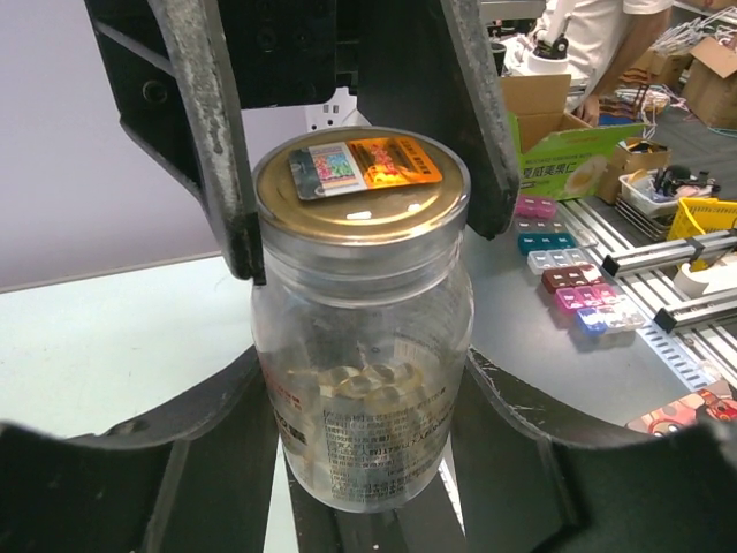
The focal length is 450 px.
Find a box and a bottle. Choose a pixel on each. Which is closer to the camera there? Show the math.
Box: pixel (709, 91), depth ≈ 330.4 cm
Bottle: pixel (362, 310), depth ≈ 9.6 cm
Compare the depths: 9.6 < 330.4
Closer: bottle
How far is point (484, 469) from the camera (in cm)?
10.1
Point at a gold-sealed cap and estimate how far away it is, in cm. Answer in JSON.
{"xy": [387, 216], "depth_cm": 8.9}
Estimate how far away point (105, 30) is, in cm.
11.8
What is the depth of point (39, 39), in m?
0.538
